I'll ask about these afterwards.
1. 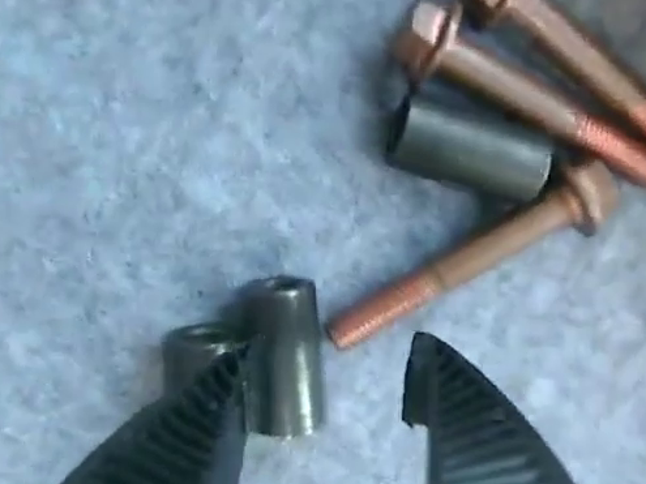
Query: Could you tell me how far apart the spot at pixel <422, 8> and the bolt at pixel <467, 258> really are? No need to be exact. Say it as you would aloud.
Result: Six centimetres.
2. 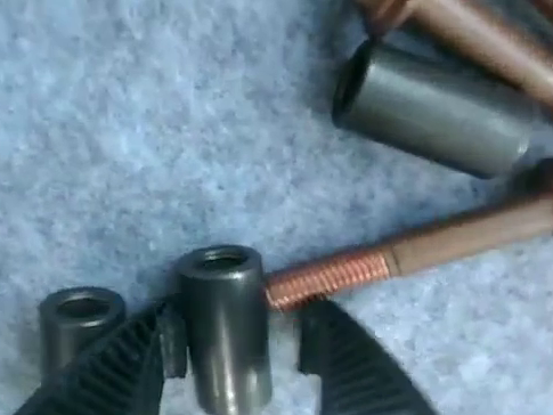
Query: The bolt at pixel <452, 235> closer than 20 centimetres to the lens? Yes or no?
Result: Yes.
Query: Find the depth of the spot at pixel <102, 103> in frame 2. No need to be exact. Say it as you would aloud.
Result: Eleven centimetres.
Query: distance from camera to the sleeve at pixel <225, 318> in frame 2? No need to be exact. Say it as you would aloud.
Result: Ten centimetres.
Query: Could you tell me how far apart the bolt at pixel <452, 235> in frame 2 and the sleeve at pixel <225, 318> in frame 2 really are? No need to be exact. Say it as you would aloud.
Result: Five centimetres.
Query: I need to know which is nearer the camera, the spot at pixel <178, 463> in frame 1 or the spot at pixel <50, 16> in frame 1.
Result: The spot at pixel <178, 463> in frame 1.
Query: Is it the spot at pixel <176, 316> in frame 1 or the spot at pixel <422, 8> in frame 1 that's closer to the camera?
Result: The spot at pixel <422, 8> in frame 1.
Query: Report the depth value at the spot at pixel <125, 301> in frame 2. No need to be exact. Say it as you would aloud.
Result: Twelve centimetres.
